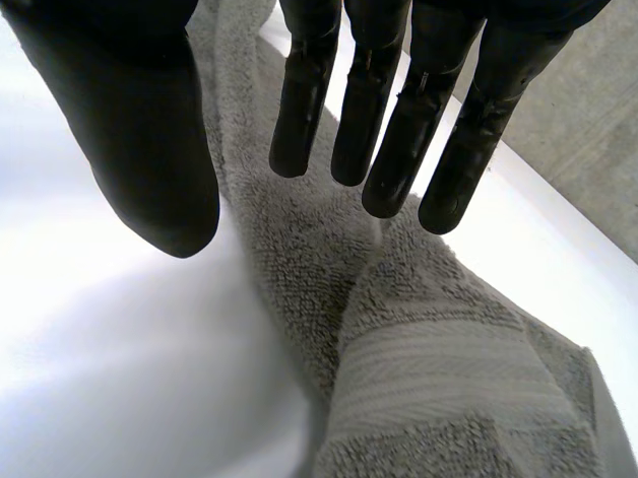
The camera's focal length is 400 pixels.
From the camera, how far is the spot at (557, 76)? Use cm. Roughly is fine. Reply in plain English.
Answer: The spot at (557, 76) sits about 61 centimeters away.
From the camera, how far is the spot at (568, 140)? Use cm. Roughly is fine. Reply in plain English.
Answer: The spot at (568, 140) sits about 61 centimeters away.
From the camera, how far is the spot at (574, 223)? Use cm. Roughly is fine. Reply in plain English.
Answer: The spot at (574, 223) sits about 56 centimeters away.
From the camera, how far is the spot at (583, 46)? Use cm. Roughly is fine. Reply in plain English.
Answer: The spot at (583, 46) sits about 59 centimeters away.
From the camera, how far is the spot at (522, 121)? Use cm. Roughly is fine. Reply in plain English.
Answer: The spot at (522, 121) sits about 66 centimeters away.
